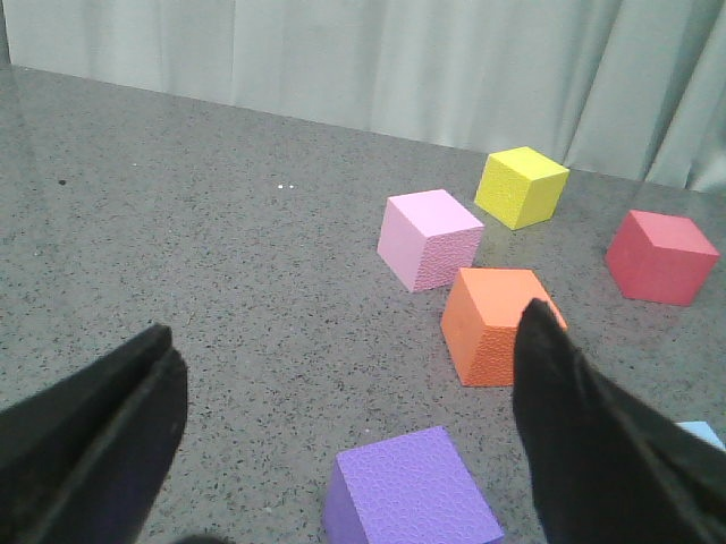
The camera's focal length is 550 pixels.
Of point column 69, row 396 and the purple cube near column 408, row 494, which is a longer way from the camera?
the purple cube near column 408, row 494
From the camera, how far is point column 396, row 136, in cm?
72.2 cm
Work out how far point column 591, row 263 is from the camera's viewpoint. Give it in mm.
546 mm
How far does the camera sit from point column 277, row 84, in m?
0.700 m
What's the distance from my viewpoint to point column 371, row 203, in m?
0.574 m
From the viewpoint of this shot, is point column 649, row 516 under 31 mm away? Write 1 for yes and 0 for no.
0
